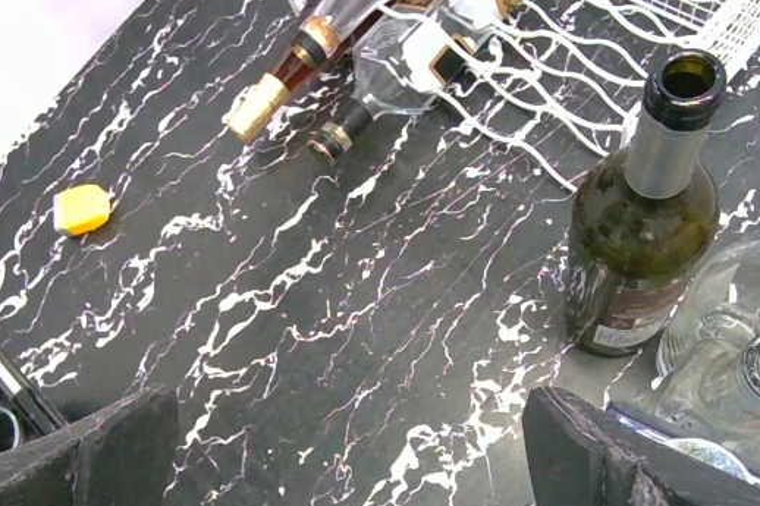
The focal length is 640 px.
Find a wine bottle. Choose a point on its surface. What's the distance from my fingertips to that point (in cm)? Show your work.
Where the fingertips would meet: at (351, 398), depth ≈ 14.9 cm
Wine bottle: at (408, 63), depth ≈ 53.4 cm
Forward = object depth - fingertip depth = 53.4 - 14.9 = 38.5 cm
Right of the fingertips ≈ 2.7 cm
Down from the fingertips ≈ -23.6 cm
Distance = sqrt(forward^2 + right^2 + down^2) = sqrt(38.5^2 + 2.7^2 + (-23.6)^2) = 45.2 cm
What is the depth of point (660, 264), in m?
0.324
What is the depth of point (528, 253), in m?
0.535
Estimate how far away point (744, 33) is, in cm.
46.0
